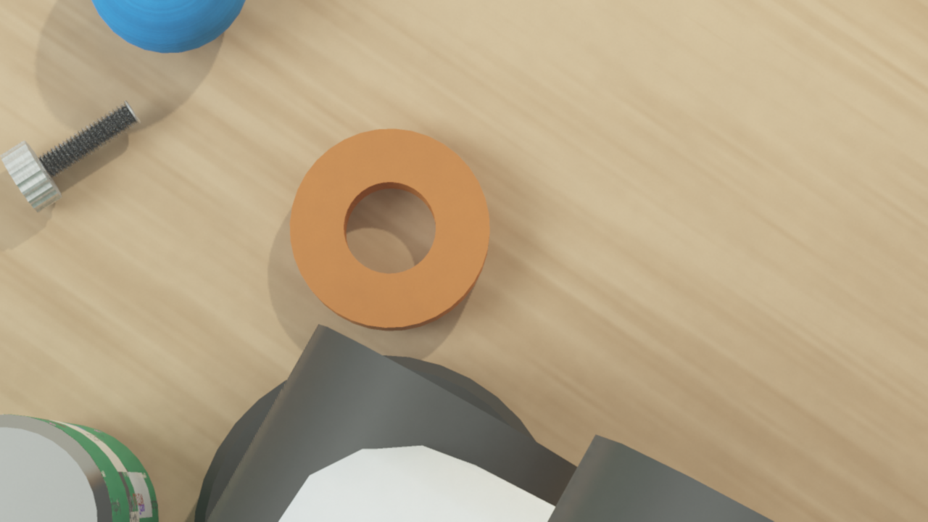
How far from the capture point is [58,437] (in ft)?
2.467

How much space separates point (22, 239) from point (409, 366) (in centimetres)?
15.0

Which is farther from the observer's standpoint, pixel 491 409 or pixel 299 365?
pixel 491 409

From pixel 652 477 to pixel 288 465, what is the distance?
283 mm

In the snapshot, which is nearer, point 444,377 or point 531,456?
point 531,456

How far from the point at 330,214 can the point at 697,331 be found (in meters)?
0.136

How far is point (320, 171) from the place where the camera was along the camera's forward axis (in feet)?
2.826

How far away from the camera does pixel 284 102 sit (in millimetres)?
883

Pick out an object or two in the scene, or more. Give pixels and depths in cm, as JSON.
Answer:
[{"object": "bolt", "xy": [42, 169], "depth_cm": 86.4}]

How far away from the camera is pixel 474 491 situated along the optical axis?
637 millimetres

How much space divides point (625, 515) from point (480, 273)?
0.413 meters

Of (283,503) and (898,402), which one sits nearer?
(283,503)

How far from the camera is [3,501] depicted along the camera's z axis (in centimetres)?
74.8

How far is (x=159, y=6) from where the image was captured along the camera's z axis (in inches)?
32.84

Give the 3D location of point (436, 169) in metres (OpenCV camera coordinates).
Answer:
(-0.010, -0.032, 0.861)

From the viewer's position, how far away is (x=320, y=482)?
71.5 cm

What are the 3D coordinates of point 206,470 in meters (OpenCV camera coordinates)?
(-0.091, 0.073, 0.871)

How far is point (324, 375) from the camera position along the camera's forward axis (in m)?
0.742
